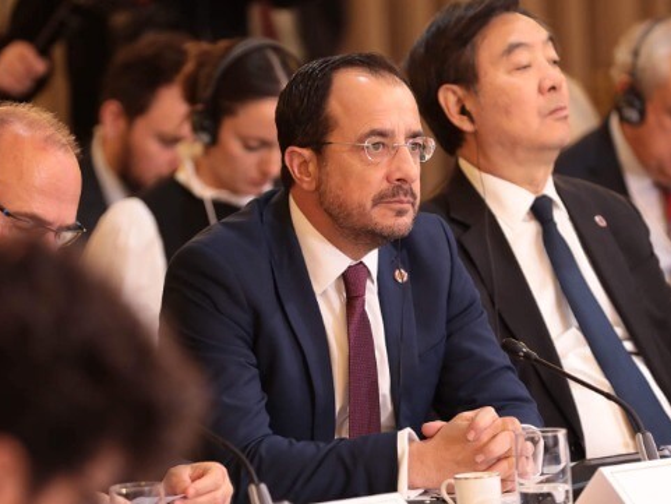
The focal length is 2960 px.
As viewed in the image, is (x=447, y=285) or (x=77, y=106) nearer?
(x=447, y=285)

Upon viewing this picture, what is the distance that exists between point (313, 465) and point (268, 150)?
2.85 metres

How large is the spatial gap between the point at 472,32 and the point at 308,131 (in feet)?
3.55

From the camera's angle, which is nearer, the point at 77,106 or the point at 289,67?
the point at 289,67

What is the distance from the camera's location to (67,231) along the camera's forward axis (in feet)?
15.8

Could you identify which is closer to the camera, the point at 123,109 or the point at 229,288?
the point at 229,288

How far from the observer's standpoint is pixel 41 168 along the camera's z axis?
15.8ft

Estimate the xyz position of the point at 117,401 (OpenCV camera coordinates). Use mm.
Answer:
(-127, 87, 1725)

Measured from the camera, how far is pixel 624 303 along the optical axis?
19.2 ft

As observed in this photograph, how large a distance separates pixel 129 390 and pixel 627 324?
163 inches

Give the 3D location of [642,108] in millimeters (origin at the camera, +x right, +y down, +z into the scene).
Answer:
(860, -402, 8292)

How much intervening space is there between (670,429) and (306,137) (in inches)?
40.1

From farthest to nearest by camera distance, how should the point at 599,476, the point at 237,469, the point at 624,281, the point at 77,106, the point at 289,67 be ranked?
the point at 77,106, the point at 289,67, the point at 624,281, the point at 237,469, the point at 599,476

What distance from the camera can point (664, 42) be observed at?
27.3 feet

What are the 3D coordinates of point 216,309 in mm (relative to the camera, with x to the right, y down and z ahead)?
(-190, 92, 4738)

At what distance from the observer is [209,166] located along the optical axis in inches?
287

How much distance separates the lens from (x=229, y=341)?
469 cm

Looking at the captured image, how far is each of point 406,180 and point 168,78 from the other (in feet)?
10.2

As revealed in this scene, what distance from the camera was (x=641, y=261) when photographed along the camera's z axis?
243 inches

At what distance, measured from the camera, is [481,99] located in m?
6.06

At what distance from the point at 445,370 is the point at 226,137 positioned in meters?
2.12

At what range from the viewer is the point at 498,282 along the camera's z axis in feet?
18.6

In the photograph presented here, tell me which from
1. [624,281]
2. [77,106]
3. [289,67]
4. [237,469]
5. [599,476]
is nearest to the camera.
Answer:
[599,476]
